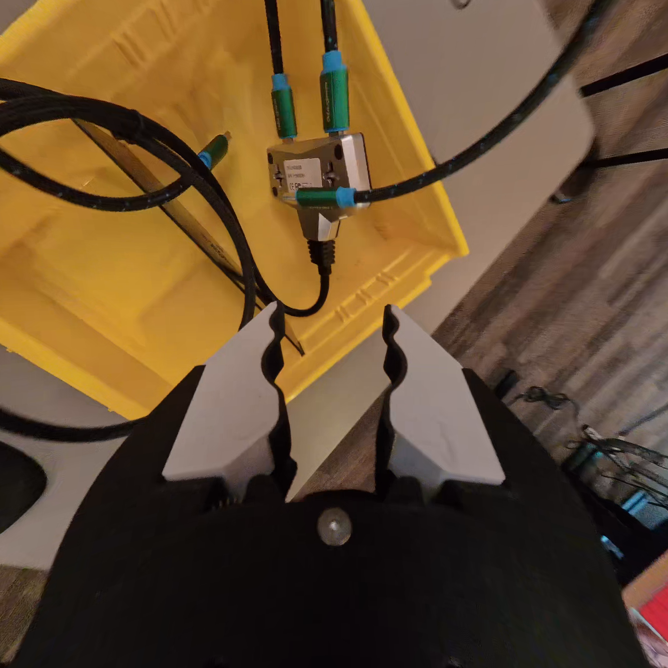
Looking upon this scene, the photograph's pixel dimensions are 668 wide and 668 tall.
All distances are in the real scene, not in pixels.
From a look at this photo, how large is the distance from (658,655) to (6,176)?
5.398 ft

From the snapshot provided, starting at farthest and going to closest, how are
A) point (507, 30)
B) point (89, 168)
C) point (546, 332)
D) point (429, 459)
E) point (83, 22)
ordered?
point (546, 332), point (507, 30), point (89, 168), point (83, 22), point (429, 459)

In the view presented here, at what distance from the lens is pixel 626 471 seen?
2120 millimetres

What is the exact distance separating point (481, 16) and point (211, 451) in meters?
0.375

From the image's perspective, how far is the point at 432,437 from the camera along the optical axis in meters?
0.069

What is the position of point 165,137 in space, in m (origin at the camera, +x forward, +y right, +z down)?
(0.149, -0.089, -0.104)

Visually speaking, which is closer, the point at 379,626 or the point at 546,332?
the point at 379,626

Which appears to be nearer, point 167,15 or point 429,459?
point 429,459

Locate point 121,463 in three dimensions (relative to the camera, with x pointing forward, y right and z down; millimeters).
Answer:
(63, -48, 29)

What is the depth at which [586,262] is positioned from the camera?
1288 mm

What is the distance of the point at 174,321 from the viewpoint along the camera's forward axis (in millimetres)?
261

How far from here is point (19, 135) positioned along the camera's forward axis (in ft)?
0.454

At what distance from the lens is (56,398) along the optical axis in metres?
0.262

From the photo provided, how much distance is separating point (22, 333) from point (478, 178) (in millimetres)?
408

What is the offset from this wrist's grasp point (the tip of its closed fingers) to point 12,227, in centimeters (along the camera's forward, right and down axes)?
(3.4, -21.4, -5.6)

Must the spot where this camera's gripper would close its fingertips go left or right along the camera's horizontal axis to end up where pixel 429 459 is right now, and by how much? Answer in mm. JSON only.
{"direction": "right", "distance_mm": 21}

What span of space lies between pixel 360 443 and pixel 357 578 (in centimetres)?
140.7

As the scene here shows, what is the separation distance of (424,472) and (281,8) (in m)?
0.258

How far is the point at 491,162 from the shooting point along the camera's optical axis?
28.7 centimetres

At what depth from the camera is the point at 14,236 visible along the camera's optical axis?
0.636ft

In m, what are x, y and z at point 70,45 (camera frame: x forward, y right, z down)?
(0.122, -0.115, -0.126)

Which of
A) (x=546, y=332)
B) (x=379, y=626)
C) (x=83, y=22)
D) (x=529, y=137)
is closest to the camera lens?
(x=379, y=626)

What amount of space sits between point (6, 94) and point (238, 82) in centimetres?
14.5

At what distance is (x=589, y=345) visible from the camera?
4.948 feet

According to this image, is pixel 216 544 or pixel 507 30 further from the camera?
pixel 507 30

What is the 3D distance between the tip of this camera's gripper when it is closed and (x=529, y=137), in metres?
0.304

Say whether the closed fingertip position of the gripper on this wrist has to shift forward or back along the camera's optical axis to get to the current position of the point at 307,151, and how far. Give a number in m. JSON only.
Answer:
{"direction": "forward", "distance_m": 0.024}
